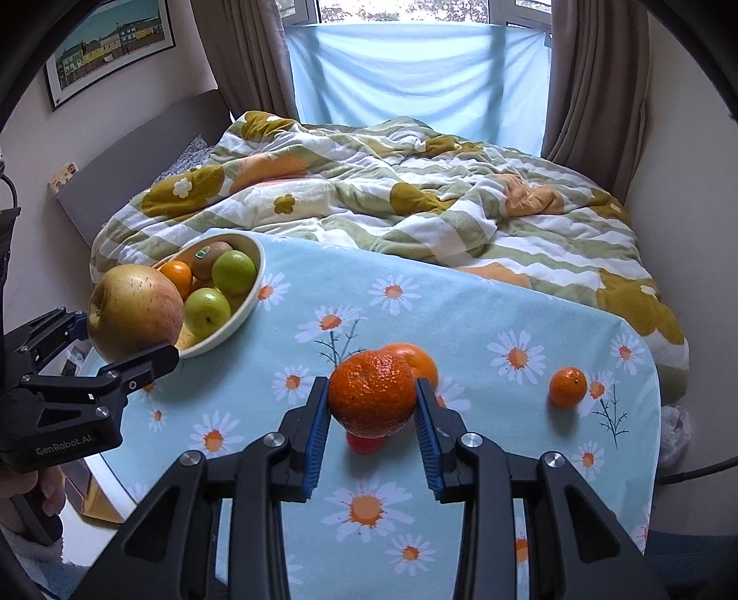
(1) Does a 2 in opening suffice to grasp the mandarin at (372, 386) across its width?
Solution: yes
